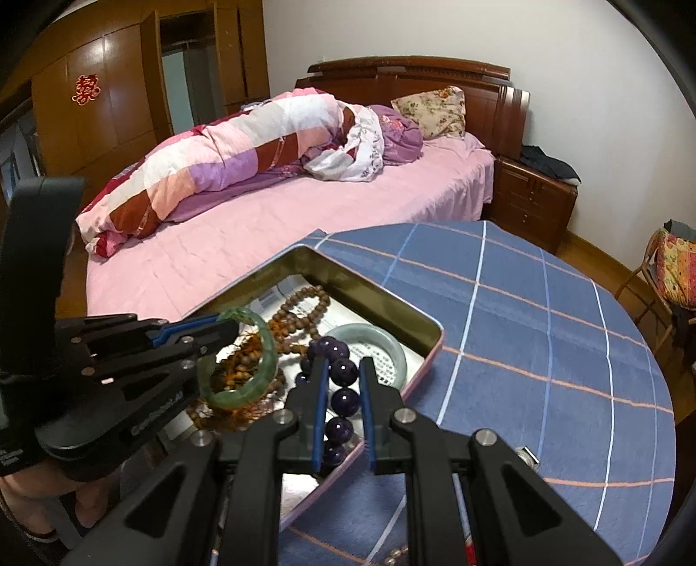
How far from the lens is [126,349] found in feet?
0.403

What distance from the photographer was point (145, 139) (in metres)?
1.658

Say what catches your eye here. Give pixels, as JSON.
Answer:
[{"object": "purple bead bracelet", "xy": [343, 370]}]

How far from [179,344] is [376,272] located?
0.658 ft

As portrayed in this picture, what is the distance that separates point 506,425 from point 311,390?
0.165 m

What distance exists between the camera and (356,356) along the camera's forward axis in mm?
205

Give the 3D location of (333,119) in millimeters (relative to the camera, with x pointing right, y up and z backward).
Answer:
(-21, 669, -839)

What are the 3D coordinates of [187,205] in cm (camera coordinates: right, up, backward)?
(-48.5, 29.5, -71.9)

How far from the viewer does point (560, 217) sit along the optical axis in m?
1.057

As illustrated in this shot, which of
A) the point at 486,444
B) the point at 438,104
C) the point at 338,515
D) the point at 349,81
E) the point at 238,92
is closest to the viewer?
the point at 486,444

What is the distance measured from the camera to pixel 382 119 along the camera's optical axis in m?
0.950

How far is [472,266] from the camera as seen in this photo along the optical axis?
0.271 meters

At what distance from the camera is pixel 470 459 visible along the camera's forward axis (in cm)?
5.6

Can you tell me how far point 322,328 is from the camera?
223mm

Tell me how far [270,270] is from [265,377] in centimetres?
10.6

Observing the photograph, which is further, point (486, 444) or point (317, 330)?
point (317, 330)

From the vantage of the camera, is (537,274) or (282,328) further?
(537,274)

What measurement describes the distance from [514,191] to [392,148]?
2.726 feet
